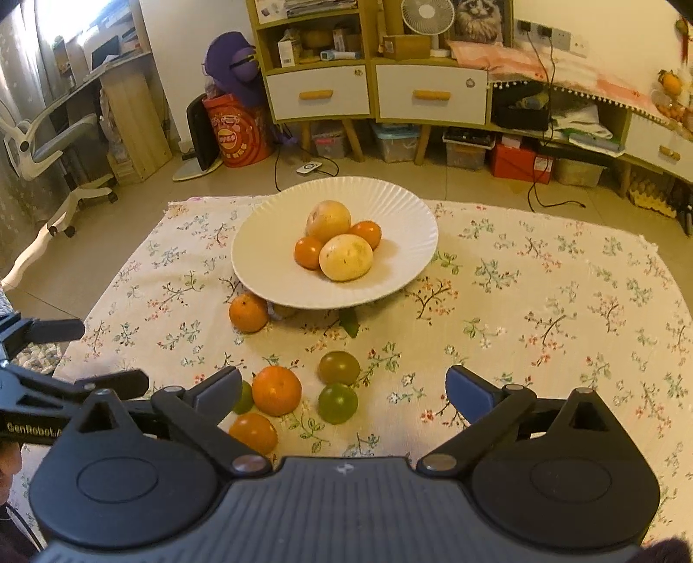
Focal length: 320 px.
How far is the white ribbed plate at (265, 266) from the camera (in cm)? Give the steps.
True size ≈ 20.4 cm
Edge pixels: (232, 253), (438, 232)
Size in pixels = √((438 − 232)² + (253 − 232)²) = 207 px
Distance from the camera = focal length × true size ÷ size in pixels = 320 × 20.4 ÷ 207 = 31.5 cm
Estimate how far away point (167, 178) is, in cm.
139.8
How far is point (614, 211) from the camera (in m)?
0.83
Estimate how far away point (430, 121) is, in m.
0.93
